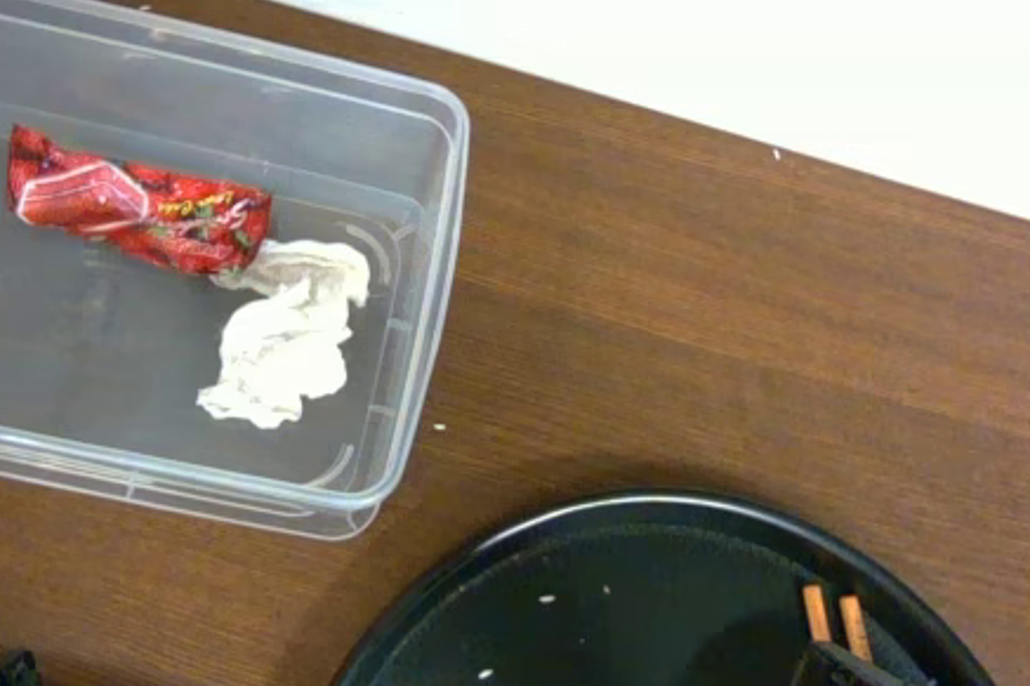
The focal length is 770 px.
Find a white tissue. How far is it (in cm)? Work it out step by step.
Location: (309, 274)
Edges: (272, 427), (295, 242)
Apparent span = sqrt((295 - 272)^2 + (427 - 242)^2) = 186 px
True span ≈ 9.2 cm
Distance = focal length * true span / apparent span = 770 * 9.2 / 186 = 38.1 cm
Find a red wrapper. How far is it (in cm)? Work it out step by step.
Location: (189, 222)
Edges: (8, 174), (259, 240)
Apparent span = sqrt((259 - 8)^2 + (240 - 174)^2) = 260 px
True span ≈ 13.3 cm
Distance = focal length * true span / apparent span = 770 * 13.3 / 260 = 39.4 cm
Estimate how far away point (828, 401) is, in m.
0.43
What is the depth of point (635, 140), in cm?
46.4
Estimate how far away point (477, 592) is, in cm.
36.7
